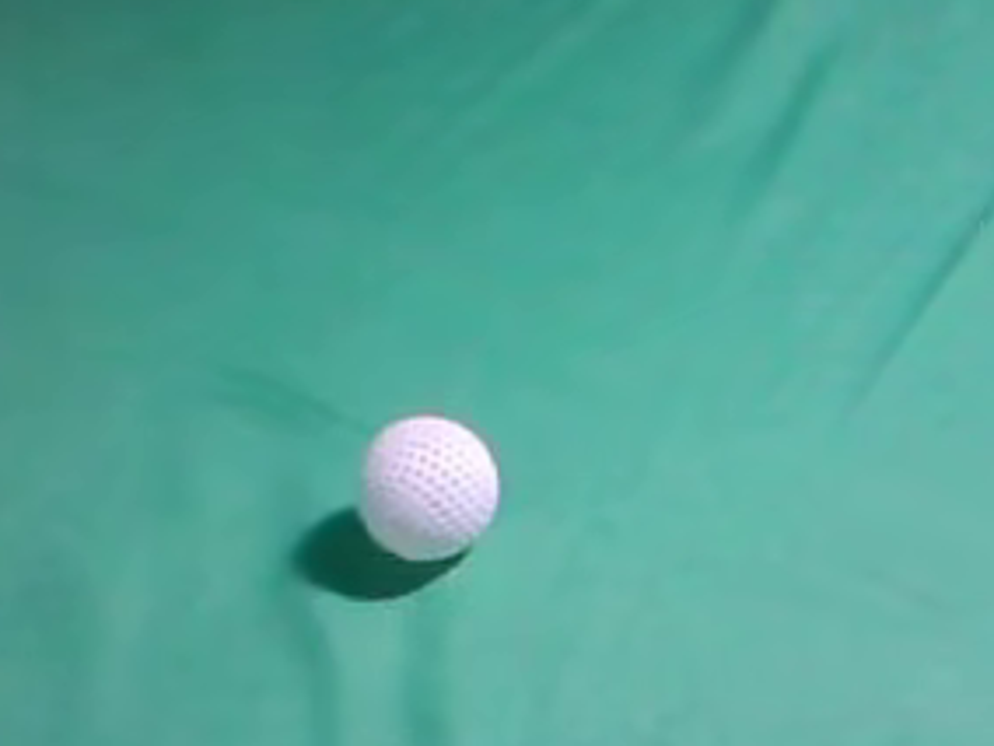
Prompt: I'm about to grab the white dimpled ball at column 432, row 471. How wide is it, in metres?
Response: Probably around 0.039 m.

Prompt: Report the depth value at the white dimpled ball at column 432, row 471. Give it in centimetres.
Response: It's roughly 48.0 cm from the lens.

